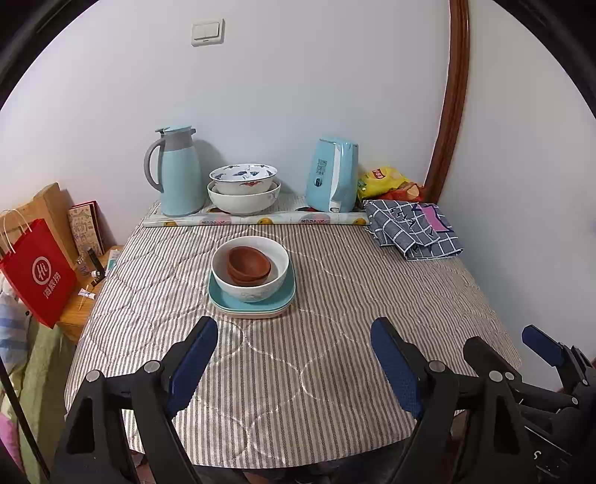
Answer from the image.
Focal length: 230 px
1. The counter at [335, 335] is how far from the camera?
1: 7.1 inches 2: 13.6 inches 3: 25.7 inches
2
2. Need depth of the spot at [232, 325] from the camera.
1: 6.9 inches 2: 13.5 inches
2
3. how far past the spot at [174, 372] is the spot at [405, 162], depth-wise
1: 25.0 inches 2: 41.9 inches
1
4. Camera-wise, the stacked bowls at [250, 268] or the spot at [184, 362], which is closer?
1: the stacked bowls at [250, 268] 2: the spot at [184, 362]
2
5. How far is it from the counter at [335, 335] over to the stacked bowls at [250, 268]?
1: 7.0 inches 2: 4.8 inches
1
